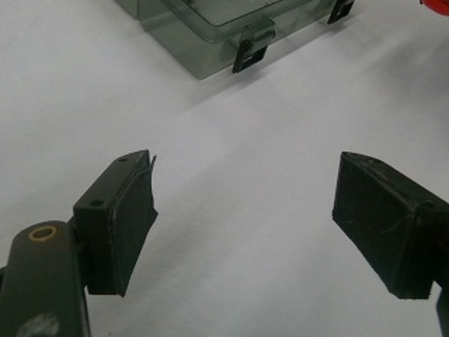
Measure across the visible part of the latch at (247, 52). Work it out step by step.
Real span ≈ 3.6 cm
Edges: (237, 72), (267, 19)
Span in pixels = √((267 − 237)² + (72 − 19)²) = 61 px
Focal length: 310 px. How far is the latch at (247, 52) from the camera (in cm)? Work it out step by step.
Depth = focal length × real span ÷ span in pixels = 310 × 3.6 ÷ 61 = 18.3 cm
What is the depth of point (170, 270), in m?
0.14
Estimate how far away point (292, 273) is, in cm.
14.8
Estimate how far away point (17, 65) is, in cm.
16.9
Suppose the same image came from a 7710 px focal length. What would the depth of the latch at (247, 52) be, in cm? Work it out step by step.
Depth = focal length × real span ÷ span in pixels = 7710 × 3.6 ÷ 61 = 455.0 cm
